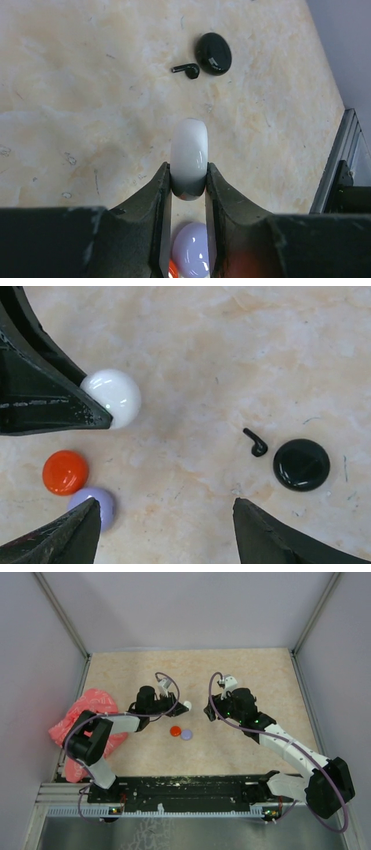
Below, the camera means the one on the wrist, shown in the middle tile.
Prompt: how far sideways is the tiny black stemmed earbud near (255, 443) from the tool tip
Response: 3.1 in to the right

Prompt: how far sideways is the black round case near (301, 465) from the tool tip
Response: 4.5 in to the right

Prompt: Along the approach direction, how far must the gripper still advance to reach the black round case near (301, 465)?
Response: Roughly 3.7 in

